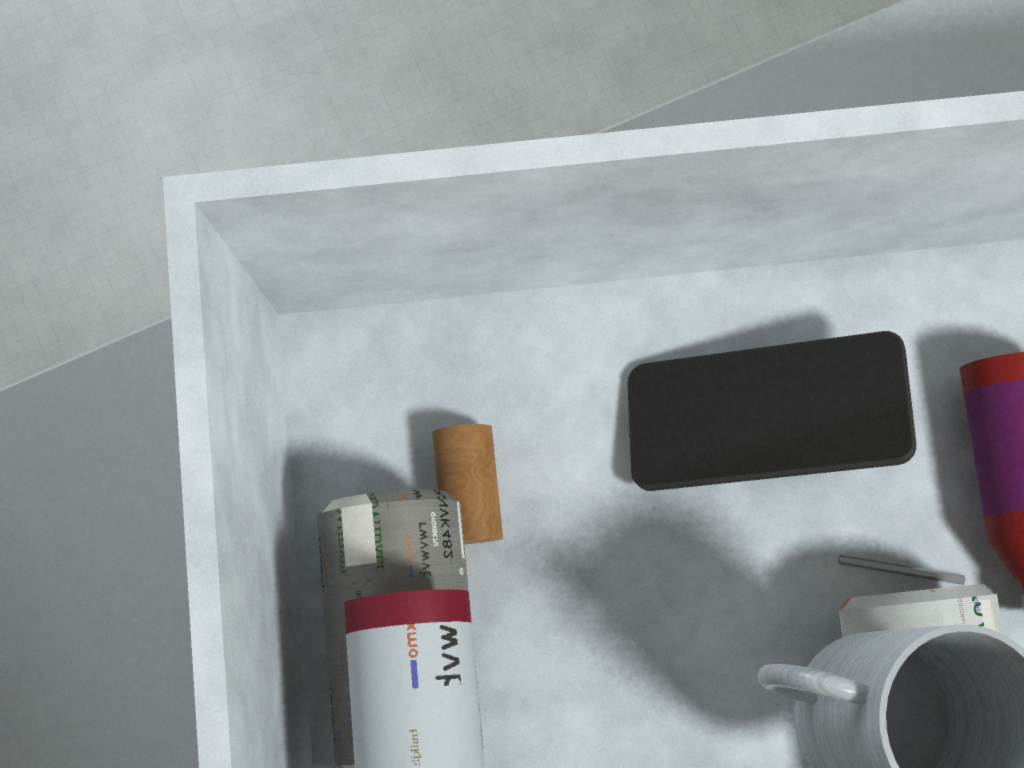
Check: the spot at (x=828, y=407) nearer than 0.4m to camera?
no
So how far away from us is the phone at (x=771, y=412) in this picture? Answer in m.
0.77
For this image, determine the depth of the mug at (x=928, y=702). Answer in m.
0.70
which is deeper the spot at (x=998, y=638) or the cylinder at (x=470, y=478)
cylinder at (x=470, y=478)
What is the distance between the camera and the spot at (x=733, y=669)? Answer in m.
0.79
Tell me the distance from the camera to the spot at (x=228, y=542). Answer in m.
0.61
